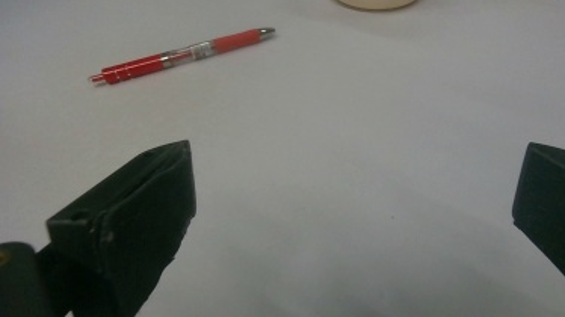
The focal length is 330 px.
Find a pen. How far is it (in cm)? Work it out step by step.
Position in the image: (145, 65)
Edge pixels: (89, 81), (273, 32)
Apparent span = √((273 - 89)² + (81 - 32)²) = 190 px
Physical span ≈ 14.8 cm
Distance = focal length · physical span / apparent span = 330 · 14.8 / 190 = 25.7 cm
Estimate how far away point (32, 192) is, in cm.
18.1
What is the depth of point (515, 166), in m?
0.179
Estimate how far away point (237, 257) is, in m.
0.150
